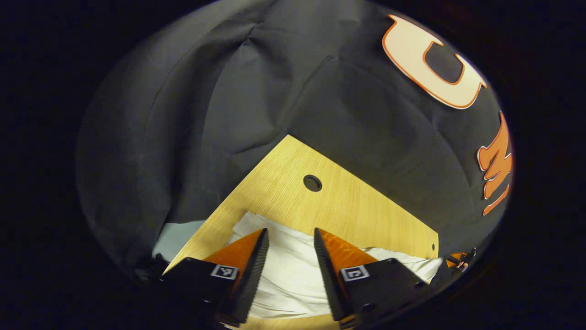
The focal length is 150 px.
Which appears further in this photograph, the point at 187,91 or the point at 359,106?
the point at 359,106

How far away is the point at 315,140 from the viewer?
0.45 meters

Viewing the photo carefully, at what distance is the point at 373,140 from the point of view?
354 millimetres

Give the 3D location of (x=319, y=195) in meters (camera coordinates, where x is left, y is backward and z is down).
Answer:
(-0.066, -0.349, 0.078)

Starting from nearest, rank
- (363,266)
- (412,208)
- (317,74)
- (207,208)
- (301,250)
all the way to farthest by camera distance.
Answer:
(363,266)
(301,250)
(317,74)
(412,208)
(207,208)

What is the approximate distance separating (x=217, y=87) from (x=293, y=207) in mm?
362

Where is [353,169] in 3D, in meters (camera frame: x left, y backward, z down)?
(-0.201, -0.457, 0.007)

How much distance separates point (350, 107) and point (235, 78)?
293mm

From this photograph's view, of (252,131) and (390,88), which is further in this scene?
(252,131)

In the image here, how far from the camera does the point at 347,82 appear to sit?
0.28 meters

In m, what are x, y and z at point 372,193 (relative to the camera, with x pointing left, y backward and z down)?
(-0.274, -0.442, 0.098)

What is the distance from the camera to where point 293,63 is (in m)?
0.25

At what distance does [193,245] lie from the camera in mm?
162

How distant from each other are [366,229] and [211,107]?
21.14 inches

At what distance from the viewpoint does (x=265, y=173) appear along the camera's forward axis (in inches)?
13.08

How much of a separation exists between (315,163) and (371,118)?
0.713 ft

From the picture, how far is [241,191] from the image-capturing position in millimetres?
275

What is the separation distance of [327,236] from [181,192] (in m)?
0.61

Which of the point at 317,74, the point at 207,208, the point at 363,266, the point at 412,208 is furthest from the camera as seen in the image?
the point at 207,208

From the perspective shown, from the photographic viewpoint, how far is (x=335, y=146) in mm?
431

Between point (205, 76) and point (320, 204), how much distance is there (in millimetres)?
438

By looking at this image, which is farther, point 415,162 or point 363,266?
point 415,162

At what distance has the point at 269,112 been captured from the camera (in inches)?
13.59
